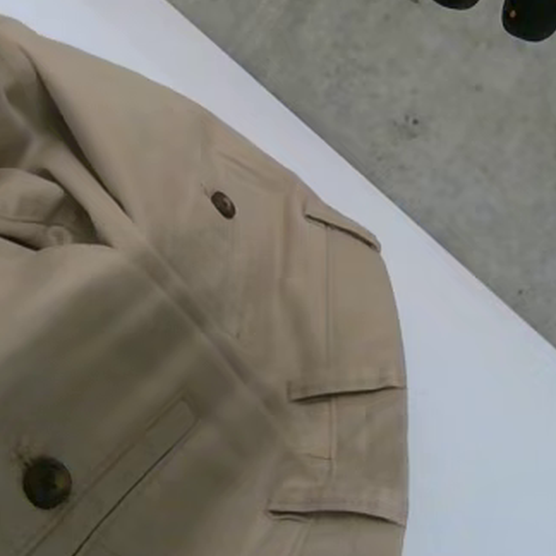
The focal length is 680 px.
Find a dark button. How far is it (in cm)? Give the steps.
Location: (47, 481)
Opposite edges: (47, 455), (47, 508)
Size in pixels = 508 - 455 = 53 px
Real size ≈ 1.6 cm
Distance from the camera = focal length · real size / size in pixels = 680 · 1.6 / 53 = 20.5 cm
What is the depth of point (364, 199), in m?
0.663
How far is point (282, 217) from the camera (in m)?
0.392
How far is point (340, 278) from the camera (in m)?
0.374
